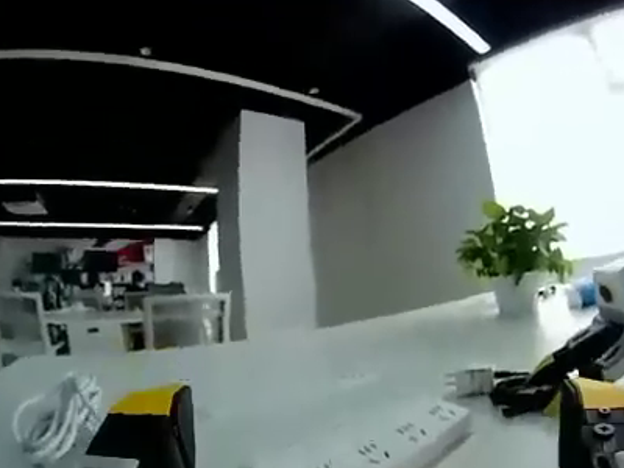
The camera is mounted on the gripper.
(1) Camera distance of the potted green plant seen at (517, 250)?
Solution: 0.77m
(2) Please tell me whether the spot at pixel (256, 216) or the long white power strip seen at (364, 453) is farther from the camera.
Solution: the spot at pixel (256, 216)
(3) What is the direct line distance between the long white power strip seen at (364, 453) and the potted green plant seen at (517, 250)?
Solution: 0.79m
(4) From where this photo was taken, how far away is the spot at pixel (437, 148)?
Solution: 2.59m
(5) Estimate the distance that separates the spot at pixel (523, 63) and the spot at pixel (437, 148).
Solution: 1.06m
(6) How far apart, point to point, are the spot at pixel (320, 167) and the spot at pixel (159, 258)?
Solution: 3.00m
